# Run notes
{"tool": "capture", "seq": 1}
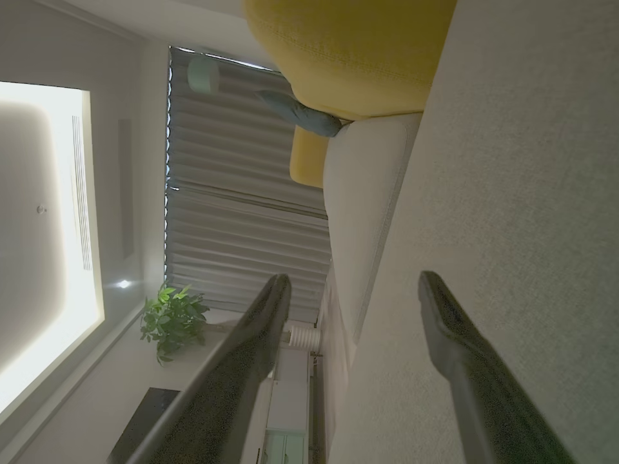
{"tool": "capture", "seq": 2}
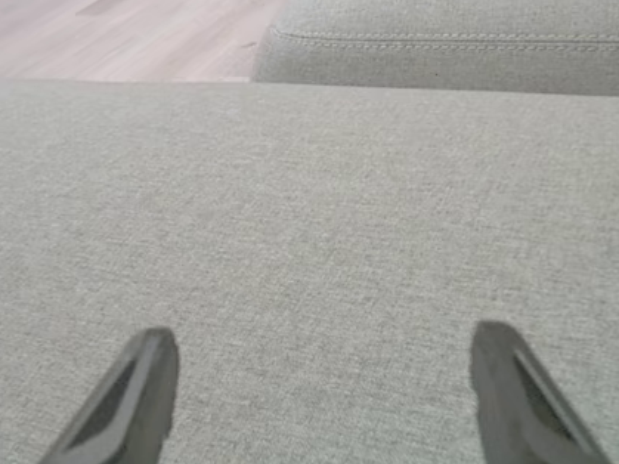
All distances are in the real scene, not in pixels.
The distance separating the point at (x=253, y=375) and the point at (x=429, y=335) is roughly 0.05 m.
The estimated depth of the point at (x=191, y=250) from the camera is 0.27 m.
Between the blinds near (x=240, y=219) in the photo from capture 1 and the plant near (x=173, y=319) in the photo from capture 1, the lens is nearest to the plant.
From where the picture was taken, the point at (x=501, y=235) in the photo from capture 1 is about 0.19 m away.
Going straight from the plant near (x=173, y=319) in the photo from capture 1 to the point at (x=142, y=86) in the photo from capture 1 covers 2.51 m.
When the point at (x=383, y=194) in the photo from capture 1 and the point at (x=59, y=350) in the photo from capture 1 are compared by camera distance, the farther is the point at (x=59, y=350) in the photo from capture 1.
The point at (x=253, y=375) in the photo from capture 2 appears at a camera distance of 0.21 m.
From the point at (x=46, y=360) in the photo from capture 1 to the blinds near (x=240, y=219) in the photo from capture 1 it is 2.31 m.
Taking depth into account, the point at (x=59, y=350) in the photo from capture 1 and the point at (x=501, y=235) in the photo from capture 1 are 4.04 m apart.
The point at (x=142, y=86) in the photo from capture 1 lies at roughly 3.71 m from the camera.
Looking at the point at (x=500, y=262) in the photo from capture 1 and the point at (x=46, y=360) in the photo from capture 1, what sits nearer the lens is the point at (x=500, y=262) in the photo from capture 1.
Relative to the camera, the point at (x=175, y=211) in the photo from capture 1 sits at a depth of 4.13 m.
